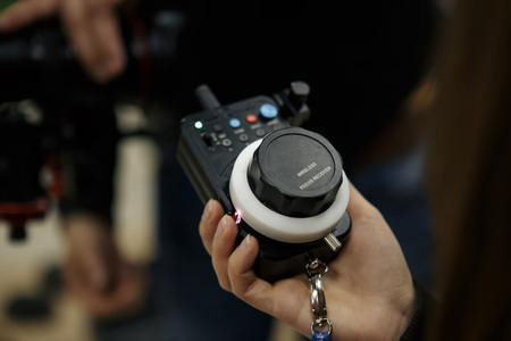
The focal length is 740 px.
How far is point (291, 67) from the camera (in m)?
0.650
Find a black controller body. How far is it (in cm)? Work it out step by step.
Pixel: (219, 159)
Opposite edges: (208, 96), (296, 273)
Apparent size = sqrt((296 - 208)^2 + (273 - 96)^2) = 198 px
Real size ≈ 13.5 cm
Distance from the camera = focal length * real size / apparent size = 740 * 13.5 / 198 = 50.5 cm
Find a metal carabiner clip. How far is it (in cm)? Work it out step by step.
Pixel: (318, 298)
Opposite edges: (315, 276), (320, 318)
Apparent size = sqrt((320 - 315)^2 + (318 - 276)^2) = 42 px
Real size ≈ 2.8 cm
Distance from the camera = focal length * real size / apparent size = 740 * 2.8 / 42 = 49.3 cm
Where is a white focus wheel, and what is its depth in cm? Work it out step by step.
Pixel: (275, 218)
Opposite edges: (229, 186), (333, 229)
Apparent size = sqrt((333 - 229)^2 + (229 - 186)^2) = 113 px
Real size ≈ 6.9 cm
Distance from the camera = focal length * real size / apparent size = 740 * 6.9 / 113 = 45.2 cm
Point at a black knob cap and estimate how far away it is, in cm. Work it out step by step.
Pixel: (295, 172)
Opposite edges: (252, 158), (340, 186)
Apparent size = sqrt((340 - 252)^2 + (186 - 158)^2) = 92 px
Real size ≈ 5.6 cm
Distance from the camera = focal length * real size / apparent size = 740 * 5.6 / 92 = 45.0 cm
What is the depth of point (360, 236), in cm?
51.5
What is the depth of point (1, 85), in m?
0.556
